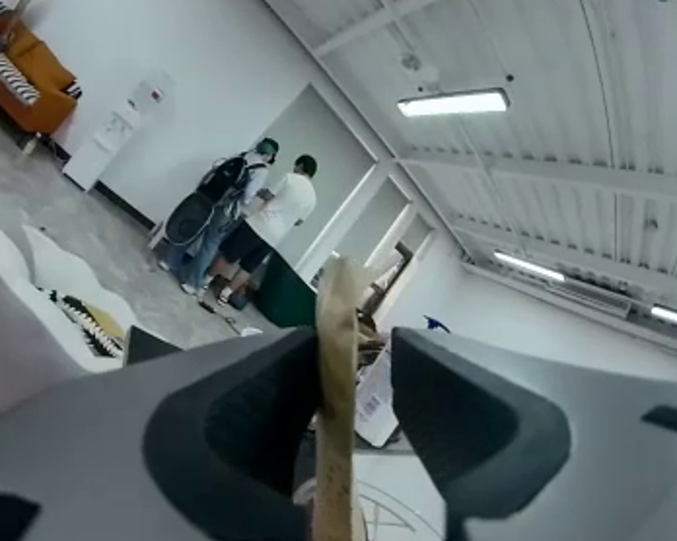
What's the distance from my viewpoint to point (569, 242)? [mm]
Close to 3247 mm.
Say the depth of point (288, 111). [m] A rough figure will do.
That's 3.05 m.
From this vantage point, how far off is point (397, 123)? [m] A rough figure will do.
3.37 m.
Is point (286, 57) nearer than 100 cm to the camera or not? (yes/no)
No.
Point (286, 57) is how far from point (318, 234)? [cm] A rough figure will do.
227 cm
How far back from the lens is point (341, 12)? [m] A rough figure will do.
It's about 2.10 m away.
